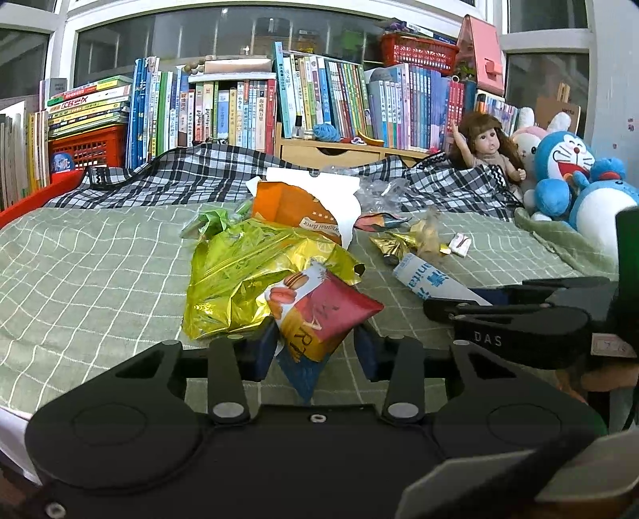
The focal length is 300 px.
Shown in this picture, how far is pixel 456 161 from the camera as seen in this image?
0.659 m

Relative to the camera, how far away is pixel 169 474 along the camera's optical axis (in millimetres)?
37

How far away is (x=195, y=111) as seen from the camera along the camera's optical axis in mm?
597

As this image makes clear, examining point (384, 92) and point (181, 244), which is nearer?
point (181, 244)

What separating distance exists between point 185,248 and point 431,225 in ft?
0.914

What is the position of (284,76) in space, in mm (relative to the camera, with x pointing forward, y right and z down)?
(617, -78, -414)

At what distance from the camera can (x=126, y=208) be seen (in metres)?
0.396

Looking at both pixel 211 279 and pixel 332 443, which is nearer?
pixel 332 443

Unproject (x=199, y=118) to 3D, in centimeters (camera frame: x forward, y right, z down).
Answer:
(60.8, -27.5, -31.1)

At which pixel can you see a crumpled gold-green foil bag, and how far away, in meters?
(248, 272), 0.212 meters

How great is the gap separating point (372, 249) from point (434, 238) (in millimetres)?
74

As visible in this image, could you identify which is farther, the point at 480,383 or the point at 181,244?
the point at 181,244

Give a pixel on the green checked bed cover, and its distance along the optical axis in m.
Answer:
(80, 272), 0.241 m

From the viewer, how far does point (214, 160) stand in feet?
1.995

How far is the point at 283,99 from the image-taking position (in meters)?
0.638

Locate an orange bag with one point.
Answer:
[291,208]

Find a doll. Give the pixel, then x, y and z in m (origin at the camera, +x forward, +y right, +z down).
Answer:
[489,147], at (0.588, 0.407, -0.246)

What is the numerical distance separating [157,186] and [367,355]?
0.585 metres

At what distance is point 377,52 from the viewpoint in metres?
0.820

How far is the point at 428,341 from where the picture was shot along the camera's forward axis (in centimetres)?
21.4

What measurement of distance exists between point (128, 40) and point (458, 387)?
3.798 feet
